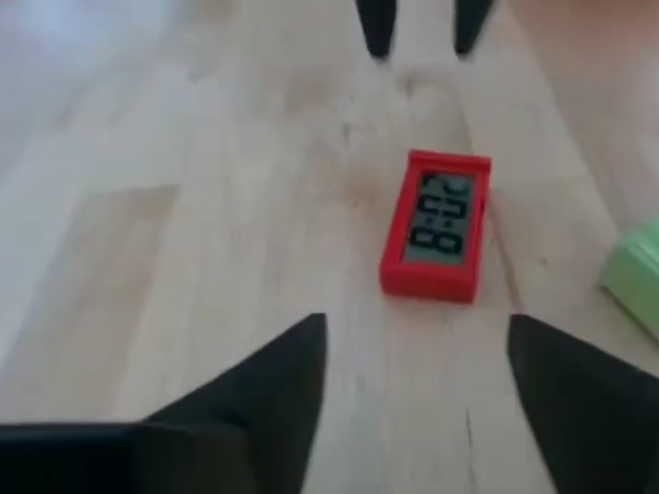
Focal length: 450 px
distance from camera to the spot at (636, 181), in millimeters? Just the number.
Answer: 171
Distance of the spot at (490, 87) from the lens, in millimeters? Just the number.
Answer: 223
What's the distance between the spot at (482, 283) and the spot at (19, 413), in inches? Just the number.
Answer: 6.5
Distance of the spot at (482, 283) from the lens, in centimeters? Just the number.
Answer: 15.6
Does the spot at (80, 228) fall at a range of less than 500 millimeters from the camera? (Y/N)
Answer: Y
